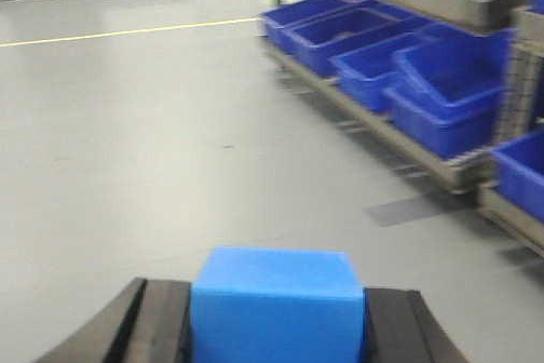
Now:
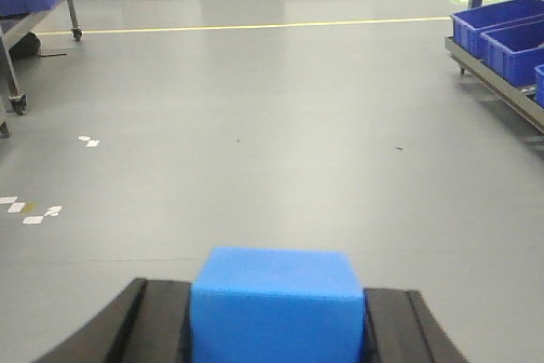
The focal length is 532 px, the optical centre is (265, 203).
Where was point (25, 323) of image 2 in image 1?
out of view
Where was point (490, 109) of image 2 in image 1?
[306, 100]
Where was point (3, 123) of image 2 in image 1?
out of view
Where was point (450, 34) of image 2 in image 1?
[265, 33]
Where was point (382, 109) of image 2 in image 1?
[208, 113]
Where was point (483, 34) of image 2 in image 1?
[289, 31]
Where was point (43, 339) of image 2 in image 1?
out of view
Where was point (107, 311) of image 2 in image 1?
on the gripper
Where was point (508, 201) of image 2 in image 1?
[334, 187]
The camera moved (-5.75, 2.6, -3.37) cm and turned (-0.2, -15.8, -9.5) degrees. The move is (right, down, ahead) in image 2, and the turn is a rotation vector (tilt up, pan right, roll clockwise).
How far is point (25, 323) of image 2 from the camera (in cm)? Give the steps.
Same point in image 1: out of view, so can't triangulate
Estimated depth ≈ 149.8 cm
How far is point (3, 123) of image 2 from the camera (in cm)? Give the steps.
Same point in image 1: out of view, so can't triangulate
Estimated depth ≈ 252.8 cm
